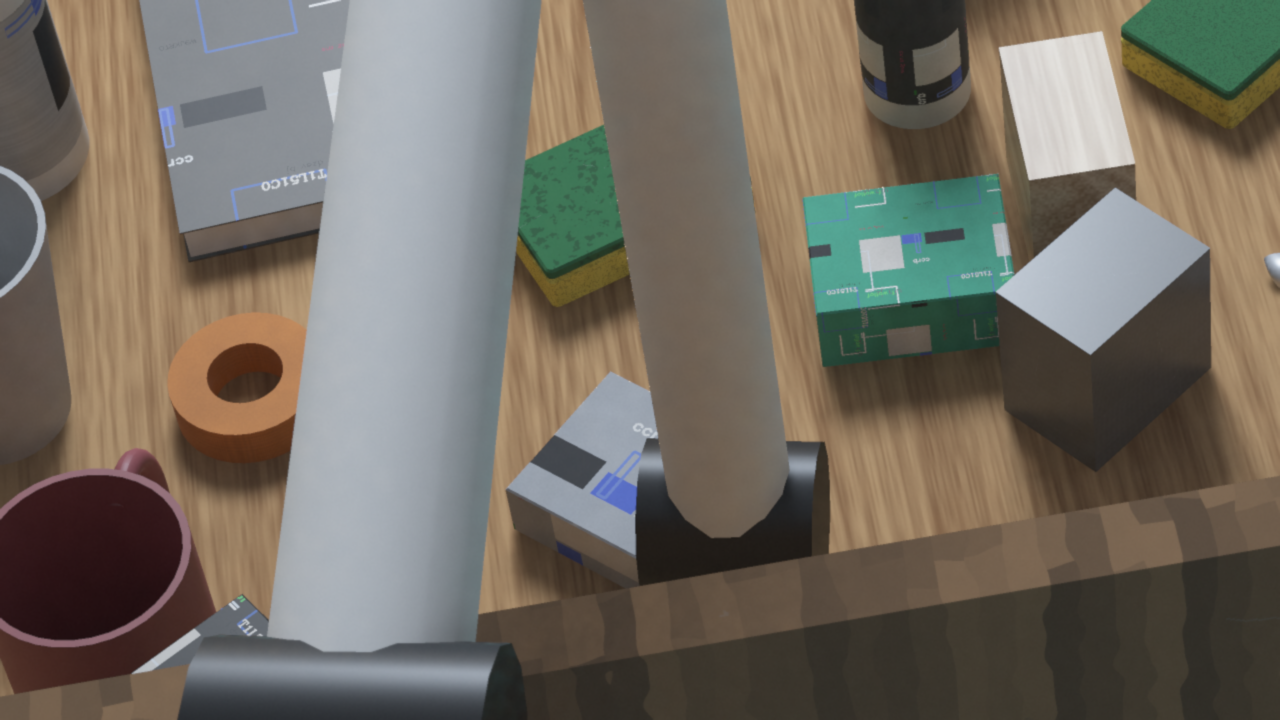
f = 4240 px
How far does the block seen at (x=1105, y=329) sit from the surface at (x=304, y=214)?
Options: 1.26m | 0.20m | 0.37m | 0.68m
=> 0.37m
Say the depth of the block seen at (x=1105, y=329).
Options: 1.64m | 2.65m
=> 1.64m
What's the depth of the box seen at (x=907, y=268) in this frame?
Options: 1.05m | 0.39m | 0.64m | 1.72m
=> 1.72m
